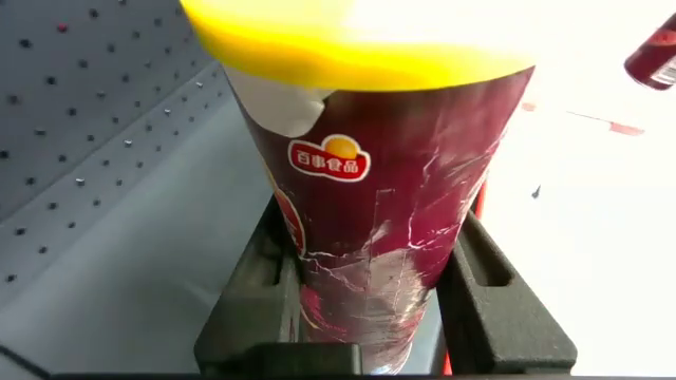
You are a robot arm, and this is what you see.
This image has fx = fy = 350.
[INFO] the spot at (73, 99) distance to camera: 25.2 cm
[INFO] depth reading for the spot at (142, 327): 23.8 cm
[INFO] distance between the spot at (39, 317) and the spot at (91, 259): 4.8 cm
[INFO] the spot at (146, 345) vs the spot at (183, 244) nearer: the spot at (146, 345)
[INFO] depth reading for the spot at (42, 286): 25.8 cm
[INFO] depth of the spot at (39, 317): 24.3 cm
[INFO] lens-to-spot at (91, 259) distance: 27.2 cm
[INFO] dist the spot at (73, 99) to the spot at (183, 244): 13.3 cm
